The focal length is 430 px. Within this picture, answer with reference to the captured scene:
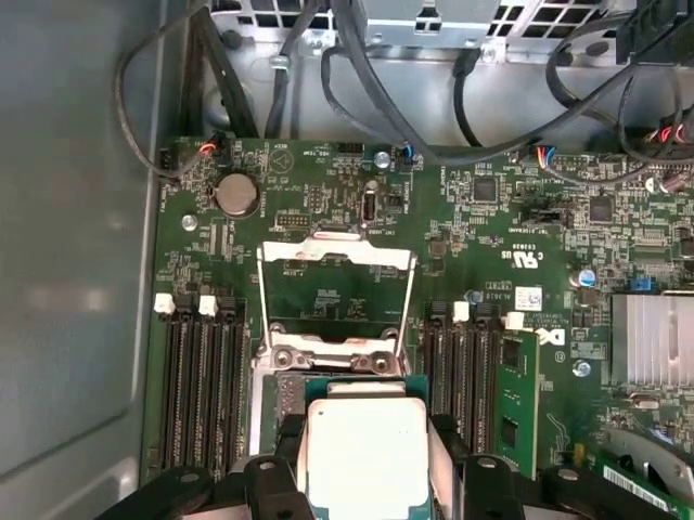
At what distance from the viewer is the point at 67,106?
0.148m

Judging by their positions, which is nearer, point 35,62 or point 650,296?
point 35,62

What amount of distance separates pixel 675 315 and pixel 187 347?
0.757 feet

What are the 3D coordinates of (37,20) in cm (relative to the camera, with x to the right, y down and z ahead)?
(-9.5, -7.6, 13.2)

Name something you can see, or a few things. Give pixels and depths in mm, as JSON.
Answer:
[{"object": "cpu cover", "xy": [338, 248], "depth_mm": 210}]

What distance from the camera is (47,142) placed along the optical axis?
13.8cm

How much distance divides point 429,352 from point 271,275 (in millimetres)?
85

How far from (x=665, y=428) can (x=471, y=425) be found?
0.094 meters

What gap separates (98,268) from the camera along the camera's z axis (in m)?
0.171

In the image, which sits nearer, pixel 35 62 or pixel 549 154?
pixel 35 62

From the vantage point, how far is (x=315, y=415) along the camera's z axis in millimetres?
153

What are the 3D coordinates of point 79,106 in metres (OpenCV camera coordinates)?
(-0.096, -0.057, 0.154)

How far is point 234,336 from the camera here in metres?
0.208

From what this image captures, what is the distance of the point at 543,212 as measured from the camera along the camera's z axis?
203 mm

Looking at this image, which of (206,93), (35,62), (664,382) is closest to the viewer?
(35,62)

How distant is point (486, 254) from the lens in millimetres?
211

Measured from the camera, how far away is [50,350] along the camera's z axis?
0.145 metres

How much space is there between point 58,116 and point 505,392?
0.206 metres
